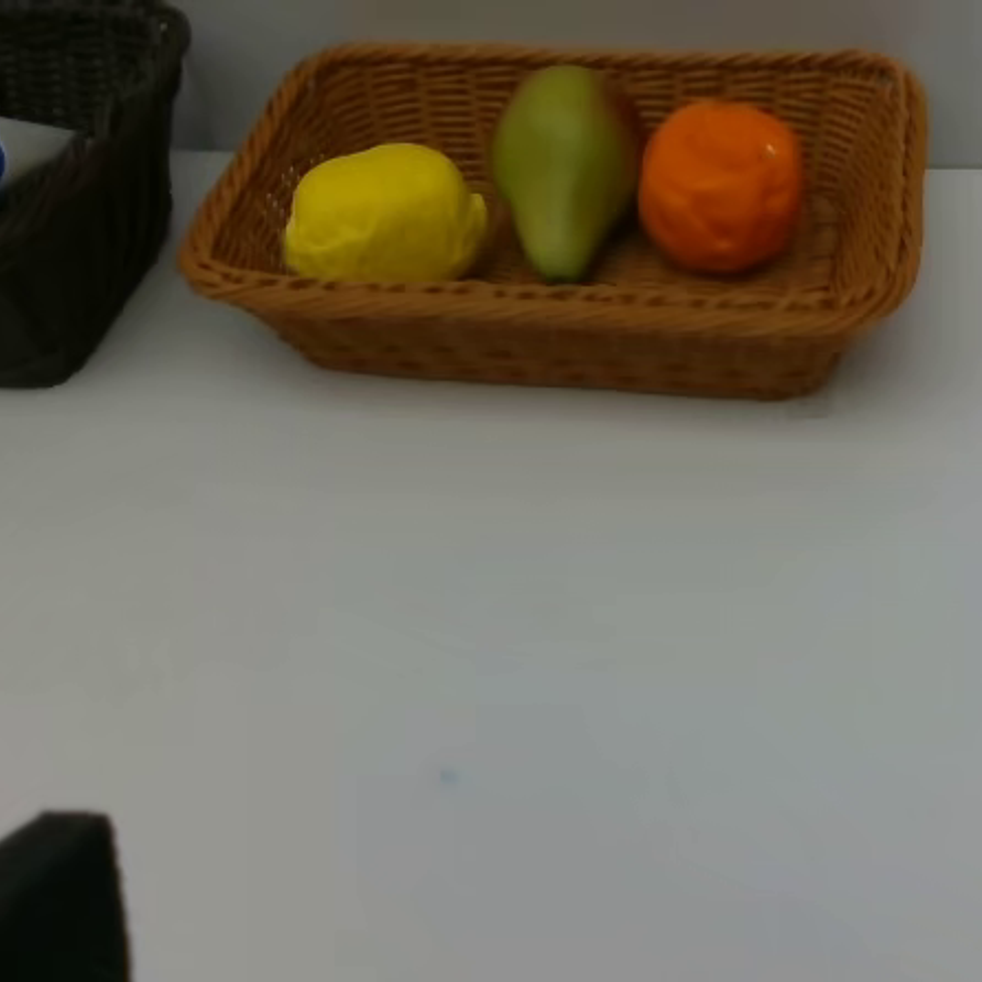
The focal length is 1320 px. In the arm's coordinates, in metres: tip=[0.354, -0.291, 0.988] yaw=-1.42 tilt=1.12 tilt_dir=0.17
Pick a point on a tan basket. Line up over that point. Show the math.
Tan basket: pixel (573, 331)
Spot straight below the gripper: below the picture
Offset right in the picture ≈ -0.027 m
Offset up in the picture ≈ 0.357 m
Picture right, in the arm's axes = (cos(yaw), sin(yaw)) = (cos(-1.42), sin(-1.42)) = (0.150, -0.989)
Picture up, in the arm's axes = (-sin(yaw), cos(yaw)) = (0.989, 0.150)
Move = offset right × picture right + offset up × picture up = -0.027 × (0.150, -0.989) + 0.357 × (0.989, 0.150) = (0.349, 0.080) m
Target = tip + move = (0.354, -0.291) + (0.349, 0.080) = (0.703, -0.211) m
Length of the move = √(0.349² + 0.080²) = 0.358 m
Lined up before the move (within 0.02 m)? 0.358 ≥ 0.02, so no
